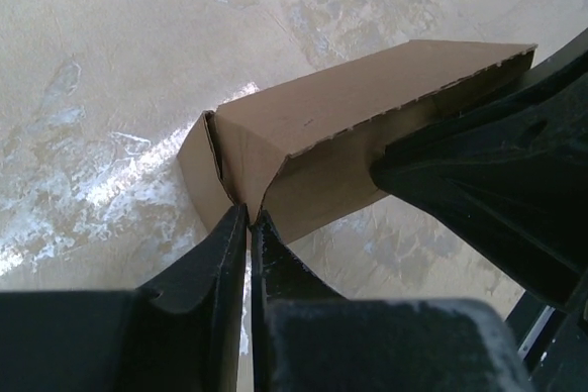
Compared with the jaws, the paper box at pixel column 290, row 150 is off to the right.
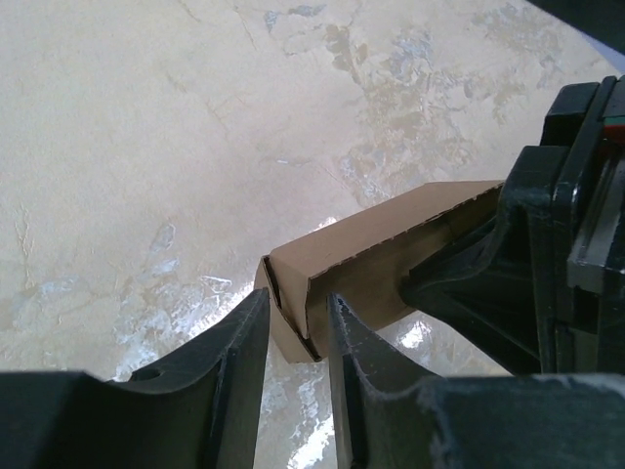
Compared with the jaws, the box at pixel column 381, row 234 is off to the right.
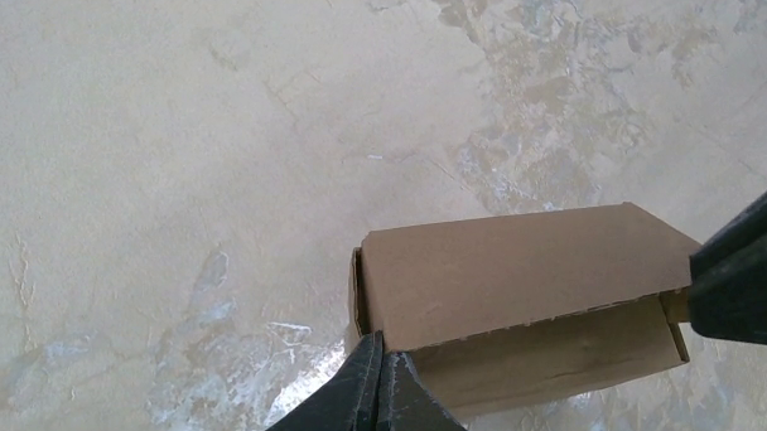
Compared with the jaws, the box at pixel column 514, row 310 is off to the right.
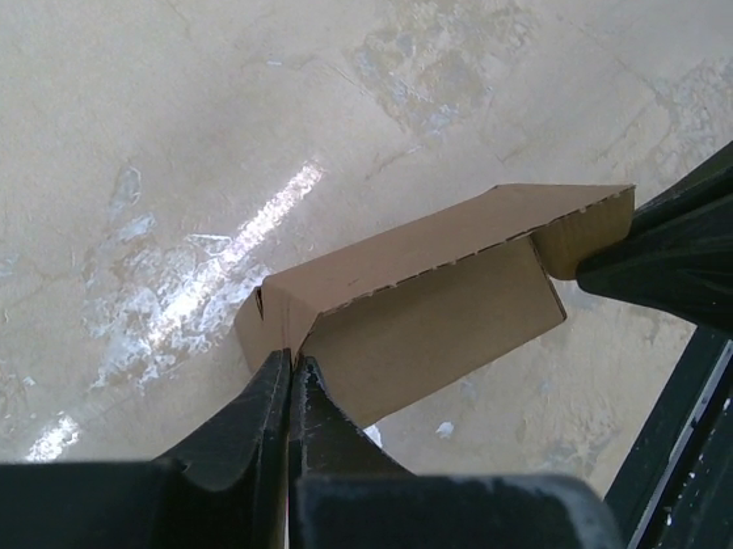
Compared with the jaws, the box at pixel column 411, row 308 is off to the right.
